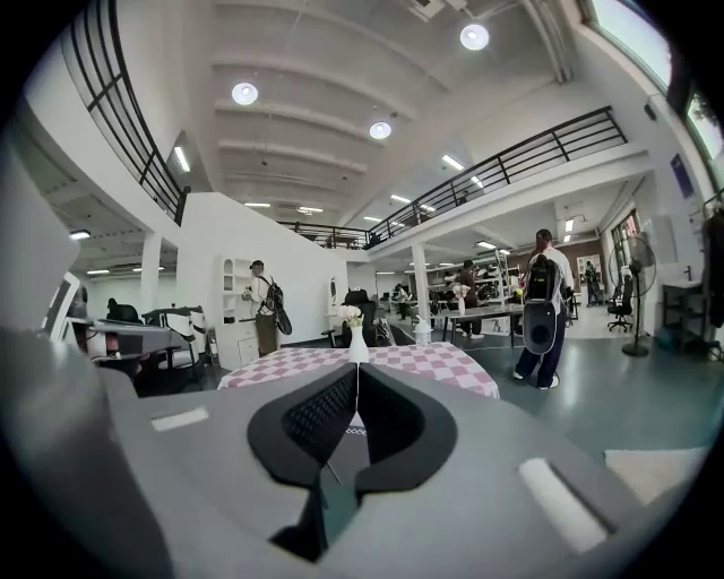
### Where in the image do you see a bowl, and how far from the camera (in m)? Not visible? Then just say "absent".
absent

### Give a pixel on any table, and its distance along the optical axis in m. Not visible? Then just say "absent".
(424, 361), 0.76 m

